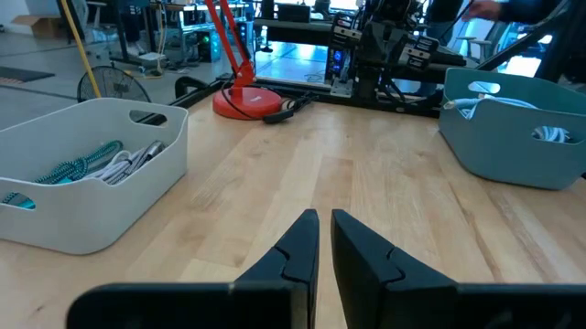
1. Depth of the blue bin at (513,147) from the viewer, in centimeters?
42.0 centimeters.
2. What's the depth of the gray bin at (102,201) in this frame, in centimeters?
25.1 centimeters.
3. Any idea how far the gray bin at (102,201) is from the blue bin at (513,147), in centimeters?
50.9 centimeters.
4. What's the z-distance of the spot at pixel (358,95) from the camera, in centimeters?
72.1 centimeters.
